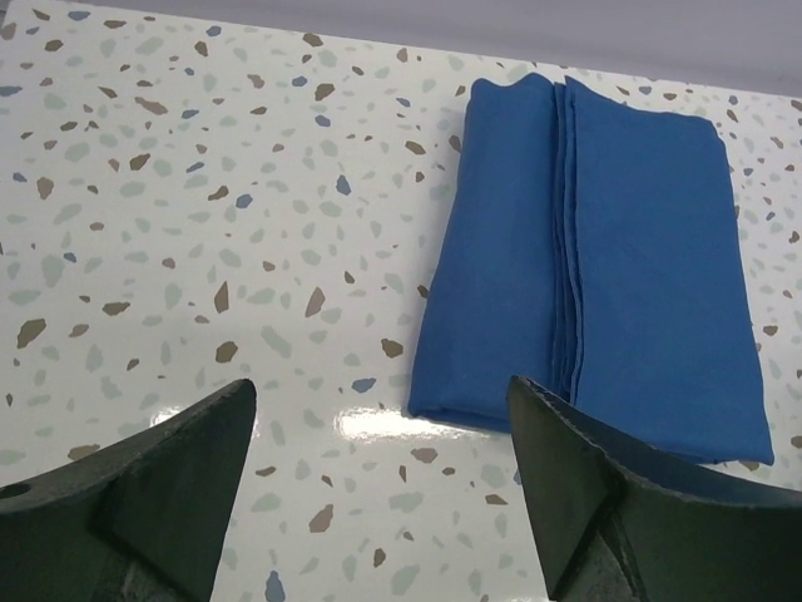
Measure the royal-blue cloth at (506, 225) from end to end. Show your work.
Actual span ≈ 31.0 cm
Opposite edges: (473, 426), (531, 76)
Span in the image = √((531 − 473)² + (426 − 76)²) = 355 px
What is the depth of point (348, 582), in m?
0.34
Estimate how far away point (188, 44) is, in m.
0.47
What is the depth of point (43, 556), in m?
0.06
